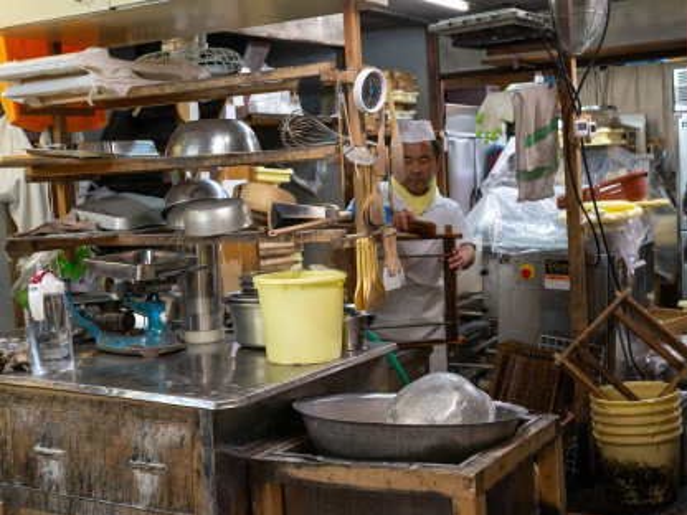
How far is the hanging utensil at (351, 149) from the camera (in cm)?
317.8
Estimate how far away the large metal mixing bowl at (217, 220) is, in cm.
337.1
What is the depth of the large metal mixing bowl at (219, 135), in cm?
350.4
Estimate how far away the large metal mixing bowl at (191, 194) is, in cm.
380.1
